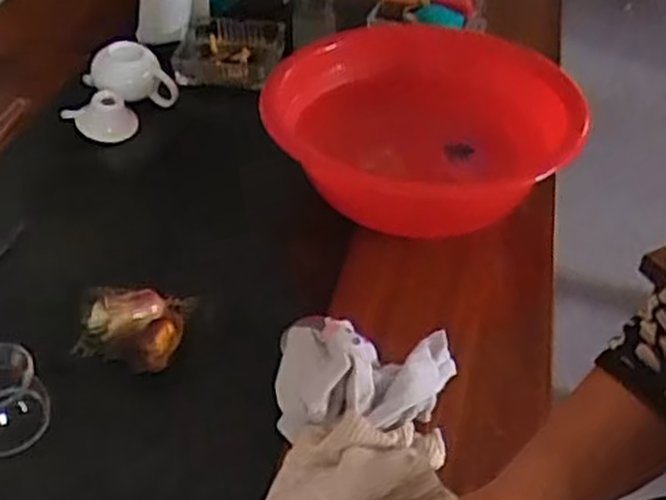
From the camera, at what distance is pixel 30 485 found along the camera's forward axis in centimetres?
55.5

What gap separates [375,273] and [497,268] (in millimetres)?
119

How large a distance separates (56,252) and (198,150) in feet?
0.716

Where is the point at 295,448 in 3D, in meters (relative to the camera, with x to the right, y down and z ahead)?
(-0.026, 0.138, 0.554)

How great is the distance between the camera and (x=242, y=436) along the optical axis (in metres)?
0.595

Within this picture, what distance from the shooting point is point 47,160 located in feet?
2.730

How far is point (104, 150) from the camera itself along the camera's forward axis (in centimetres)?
86.8

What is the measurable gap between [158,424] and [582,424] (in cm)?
32.8

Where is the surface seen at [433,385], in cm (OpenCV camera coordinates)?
(7.3, 9.9, 58.0)

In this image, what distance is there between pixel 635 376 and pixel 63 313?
0.489m

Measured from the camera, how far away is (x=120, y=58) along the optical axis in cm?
88.9

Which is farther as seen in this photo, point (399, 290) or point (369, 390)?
point (399, 290)

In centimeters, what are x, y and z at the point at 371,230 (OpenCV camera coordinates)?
(3.6, -1.8, 73.7)

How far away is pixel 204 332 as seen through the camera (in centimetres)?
67.5

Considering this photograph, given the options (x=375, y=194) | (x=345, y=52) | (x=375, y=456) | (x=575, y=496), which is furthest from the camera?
(x=345, y=52)

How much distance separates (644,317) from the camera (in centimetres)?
42.5

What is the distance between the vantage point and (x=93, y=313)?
2.036 feet

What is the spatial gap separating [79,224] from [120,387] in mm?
244

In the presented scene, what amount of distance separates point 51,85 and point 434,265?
0.567 meters

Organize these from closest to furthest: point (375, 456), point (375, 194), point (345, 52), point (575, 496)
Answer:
1. point (575, 496)
2. point (375, 456)
3. point (375, 194)
4. point (345, 52)

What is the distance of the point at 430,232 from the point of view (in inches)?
28.64

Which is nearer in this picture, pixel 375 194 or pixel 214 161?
pixel 375 194

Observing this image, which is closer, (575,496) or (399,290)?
(575,496)
